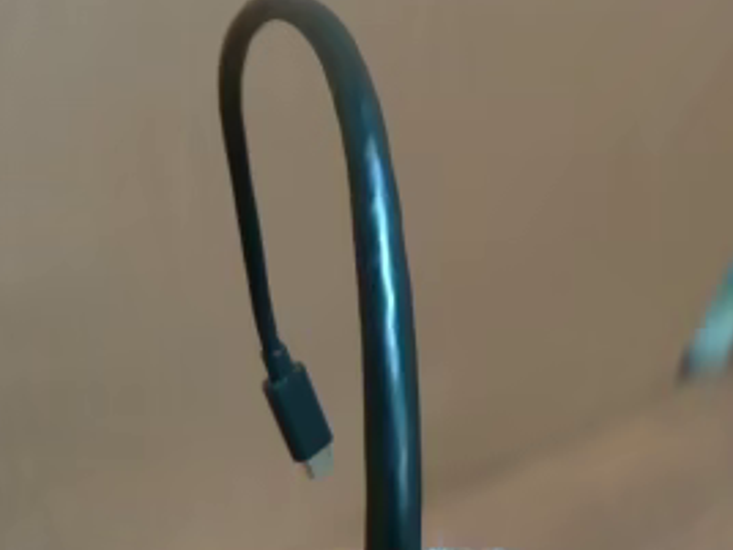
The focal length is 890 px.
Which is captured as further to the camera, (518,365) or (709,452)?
(709,452)

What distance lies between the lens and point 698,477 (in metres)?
0.818

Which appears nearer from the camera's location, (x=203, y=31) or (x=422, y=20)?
(x=203, y=31)

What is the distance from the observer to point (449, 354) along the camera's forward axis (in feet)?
2.153

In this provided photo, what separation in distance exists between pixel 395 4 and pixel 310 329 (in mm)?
205

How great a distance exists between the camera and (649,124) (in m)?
0.630

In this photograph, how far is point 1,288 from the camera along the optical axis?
41.9 cm

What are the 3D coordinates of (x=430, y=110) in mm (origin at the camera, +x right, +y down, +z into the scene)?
(37, -92, 504)

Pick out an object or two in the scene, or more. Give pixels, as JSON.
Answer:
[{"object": "black cable", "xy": [395, 354]}]

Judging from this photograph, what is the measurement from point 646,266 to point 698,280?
102 mm

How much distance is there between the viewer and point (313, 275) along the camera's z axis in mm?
526

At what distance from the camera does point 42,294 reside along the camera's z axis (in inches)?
17.07

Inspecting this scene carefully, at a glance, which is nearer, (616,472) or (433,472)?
(433,472)

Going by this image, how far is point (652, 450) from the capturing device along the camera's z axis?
0.837 m

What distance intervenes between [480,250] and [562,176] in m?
0.077

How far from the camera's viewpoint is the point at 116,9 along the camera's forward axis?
0.376 m

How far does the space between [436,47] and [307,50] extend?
8.2 centimetres

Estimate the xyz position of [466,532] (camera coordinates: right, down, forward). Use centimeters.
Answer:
(8.4, 21.4, 73.2)
